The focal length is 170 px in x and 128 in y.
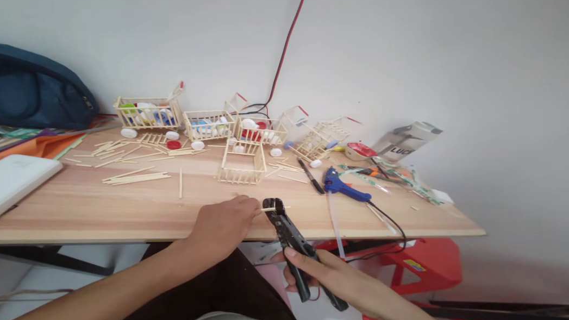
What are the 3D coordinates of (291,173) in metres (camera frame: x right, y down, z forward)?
(0.014, 0.047, 0.447)

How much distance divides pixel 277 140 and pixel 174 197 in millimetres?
308

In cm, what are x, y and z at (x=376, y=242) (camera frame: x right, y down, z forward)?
(24.8, 30.8, 52.5)

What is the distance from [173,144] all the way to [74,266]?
59.1 centimetres

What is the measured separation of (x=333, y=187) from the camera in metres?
0.434

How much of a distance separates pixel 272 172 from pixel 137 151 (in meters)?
0.319

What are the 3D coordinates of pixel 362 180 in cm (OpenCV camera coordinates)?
(20.8, 7.7, 53.1)

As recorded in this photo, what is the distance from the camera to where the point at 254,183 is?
37.4 cm

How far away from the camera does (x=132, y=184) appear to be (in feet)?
0.848

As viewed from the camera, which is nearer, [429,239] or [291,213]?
[291,213]

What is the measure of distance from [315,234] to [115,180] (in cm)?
39.0

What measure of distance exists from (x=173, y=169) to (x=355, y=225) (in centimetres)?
40.2

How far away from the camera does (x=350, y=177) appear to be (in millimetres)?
516

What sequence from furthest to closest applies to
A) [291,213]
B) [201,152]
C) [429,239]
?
[429,239], [201,152], [291,213]

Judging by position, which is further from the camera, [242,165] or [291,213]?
[242,165]

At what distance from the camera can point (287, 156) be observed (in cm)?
52.1

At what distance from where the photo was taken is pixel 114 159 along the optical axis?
0.946ft

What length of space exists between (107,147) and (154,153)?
0.096m

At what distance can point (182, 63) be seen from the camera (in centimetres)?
117.7

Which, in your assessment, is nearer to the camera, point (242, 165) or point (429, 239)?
point (242, 165)

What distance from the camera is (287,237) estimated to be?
0.838ft

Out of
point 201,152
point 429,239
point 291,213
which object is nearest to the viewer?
point 291,213

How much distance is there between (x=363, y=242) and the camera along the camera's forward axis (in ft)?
1.739
